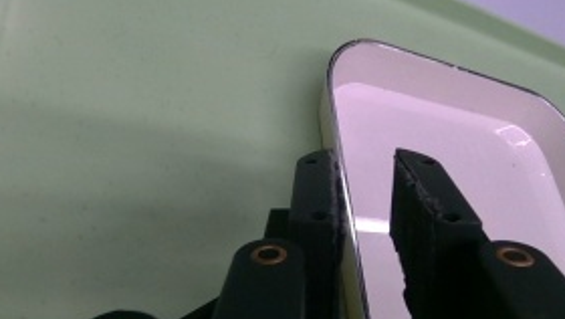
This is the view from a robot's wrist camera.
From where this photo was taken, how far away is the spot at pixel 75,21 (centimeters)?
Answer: 14.4cm.
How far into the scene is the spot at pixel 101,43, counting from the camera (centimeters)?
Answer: 14.5cm.
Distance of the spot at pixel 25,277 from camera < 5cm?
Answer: No.
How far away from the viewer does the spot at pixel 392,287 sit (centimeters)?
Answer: 14.1cm.
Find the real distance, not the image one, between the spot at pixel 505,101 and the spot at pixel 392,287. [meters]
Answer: 0.124m.
